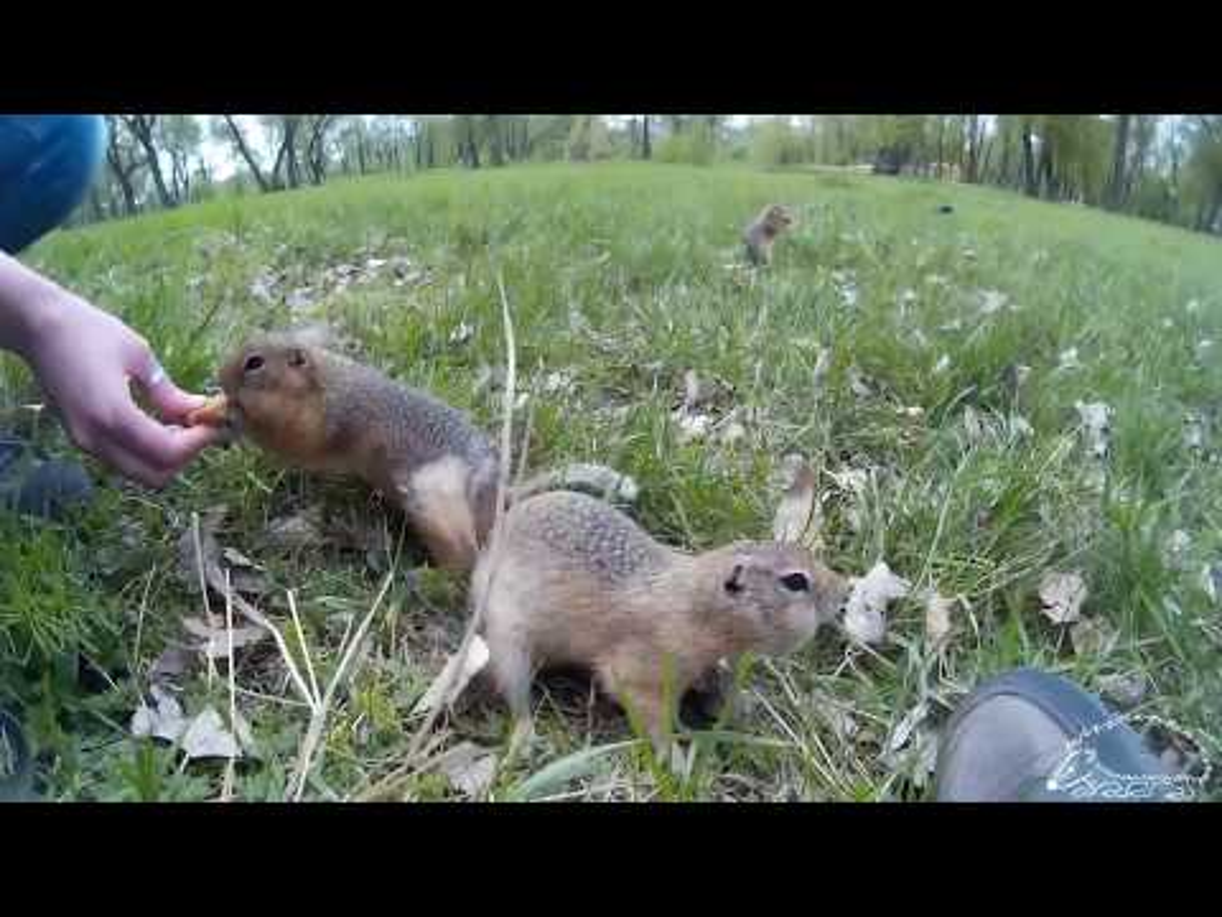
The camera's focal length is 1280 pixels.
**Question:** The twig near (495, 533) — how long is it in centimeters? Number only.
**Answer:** 26.4

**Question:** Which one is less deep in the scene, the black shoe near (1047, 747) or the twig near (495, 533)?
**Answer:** black shoe

